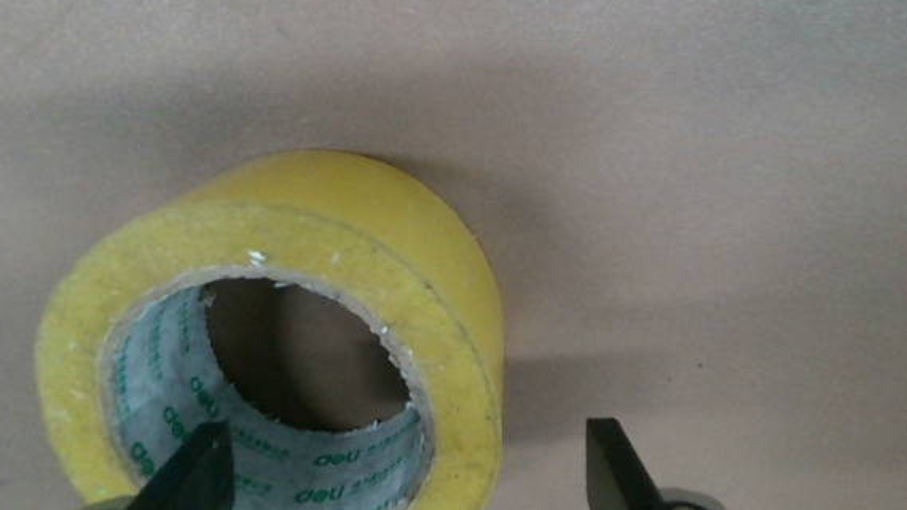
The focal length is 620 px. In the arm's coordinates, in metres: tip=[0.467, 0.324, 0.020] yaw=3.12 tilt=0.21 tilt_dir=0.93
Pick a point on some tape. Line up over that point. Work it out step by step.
Tape: pixel (362, 507)
Where the gripper would land: (409, 432)
Error right in the image ≈ -0.010 m
Error up in the image ≈ -0.012 m
Image right, in the arm's axes = (cos(yaw), sin(yaw)) = (cos(3.12), sin(3.12)) = (-1.000, 0.022)
Image up, in the arm's axes = (-sin(yaw), cos(yaw)) = (-0.022, -1.000)
Move = error right × image right + error up × image up = -0.010 × (-1.000, 0.022) + (-0.012) × (-0.022, -1.000) = (0.010, 0.012) m
Goal = tip + move = (0.467, 0.324) + (0.010, 0.012) = (0.477, 0.336) m
Length of the move = √(0.010² + 0.012²) = 0.016 m
Lined up already (within 0.02 m)? 0.016 < 0.02, so yes
